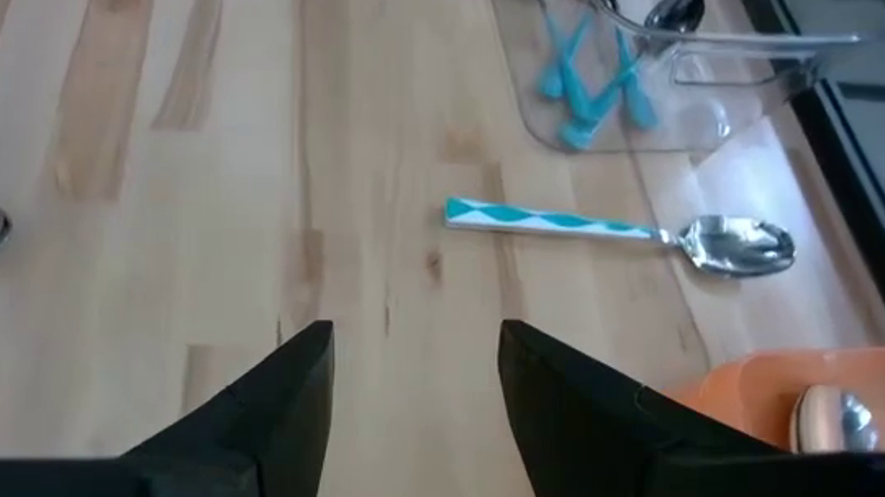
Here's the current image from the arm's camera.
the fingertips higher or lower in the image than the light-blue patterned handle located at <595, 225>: lower
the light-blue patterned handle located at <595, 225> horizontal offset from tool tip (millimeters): right 112
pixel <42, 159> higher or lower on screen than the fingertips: higher
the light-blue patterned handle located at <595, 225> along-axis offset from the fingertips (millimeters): 194
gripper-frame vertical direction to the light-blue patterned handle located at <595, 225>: down
